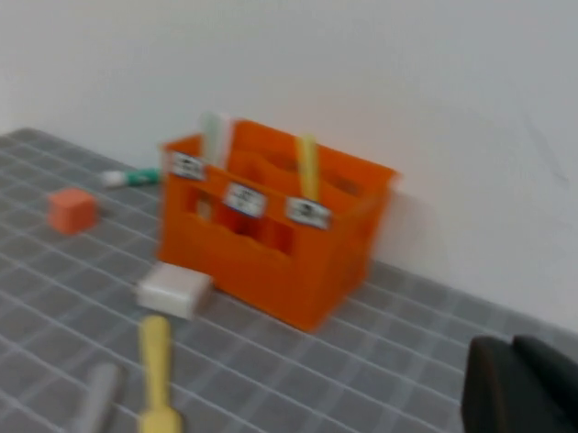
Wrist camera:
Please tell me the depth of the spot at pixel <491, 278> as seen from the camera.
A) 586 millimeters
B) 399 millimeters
A
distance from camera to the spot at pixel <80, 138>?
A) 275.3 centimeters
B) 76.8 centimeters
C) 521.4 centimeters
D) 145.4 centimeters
B
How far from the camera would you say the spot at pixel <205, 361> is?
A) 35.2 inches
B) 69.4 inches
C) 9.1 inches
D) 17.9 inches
D
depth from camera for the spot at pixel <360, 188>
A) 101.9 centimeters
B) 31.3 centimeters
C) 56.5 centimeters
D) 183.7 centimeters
C
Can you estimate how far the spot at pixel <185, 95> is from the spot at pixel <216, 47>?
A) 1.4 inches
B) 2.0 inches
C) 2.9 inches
C
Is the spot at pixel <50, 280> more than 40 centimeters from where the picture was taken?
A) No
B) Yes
B
